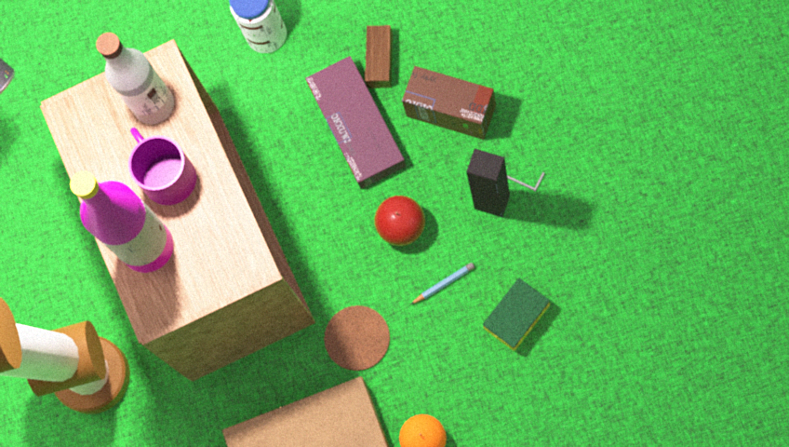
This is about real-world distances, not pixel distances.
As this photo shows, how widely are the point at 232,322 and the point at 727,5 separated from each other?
931 millimetres

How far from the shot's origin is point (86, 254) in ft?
8.332

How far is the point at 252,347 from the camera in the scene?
8.012 ft

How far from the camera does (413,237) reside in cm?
244.0

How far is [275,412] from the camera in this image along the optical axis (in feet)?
7.840

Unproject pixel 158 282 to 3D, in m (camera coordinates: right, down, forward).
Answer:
(-0.323, 0.081, 2.207)

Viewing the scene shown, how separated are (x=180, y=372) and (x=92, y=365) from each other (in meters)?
0.147

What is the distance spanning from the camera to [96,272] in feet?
8.300

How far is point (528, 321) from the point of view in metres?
2.403

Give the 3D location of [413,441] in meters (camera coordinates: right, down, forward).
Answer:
(0.028, 0.318, 2.344)

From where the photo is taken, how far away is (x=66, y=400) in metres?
2.444

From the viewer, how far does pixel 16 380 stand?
249.7cm

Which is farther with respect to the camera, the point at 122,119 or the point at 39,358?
the point at 122,119

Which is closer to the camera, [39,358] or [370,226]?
[39,358]

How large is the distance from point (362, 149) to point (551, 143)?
29.4 centimetres

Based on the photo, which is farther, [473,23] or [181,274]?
[473,23]

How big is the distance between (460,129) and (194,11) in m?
0.488
